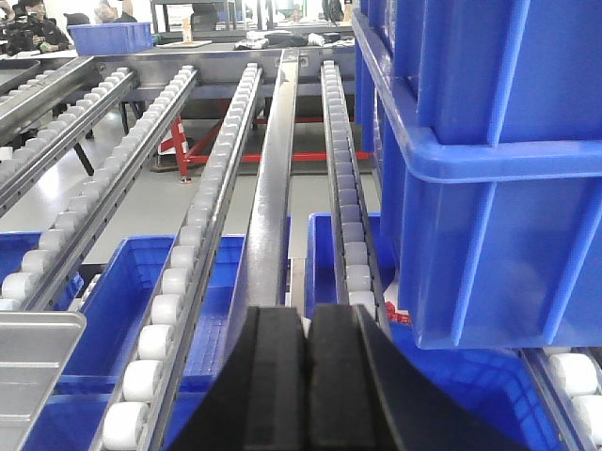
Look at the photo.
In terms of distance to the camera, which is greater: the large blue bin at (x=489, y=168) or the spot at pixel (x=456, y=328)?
the spot at pixel (x=456, y=328)

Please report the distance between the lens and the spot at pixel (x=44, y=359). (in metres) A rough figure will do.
0.36m

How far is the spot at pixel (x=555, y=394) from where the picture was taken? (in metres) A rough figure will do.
0.36m

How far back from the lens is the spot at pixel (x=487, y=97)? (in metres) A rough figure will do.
0.25m

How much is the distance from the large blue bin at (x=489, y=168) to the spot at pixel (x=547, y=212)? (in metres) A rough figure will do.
0.06m

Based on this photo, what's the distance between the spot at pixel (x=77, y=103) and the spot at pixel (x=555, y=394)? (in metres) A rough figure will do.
0.84m

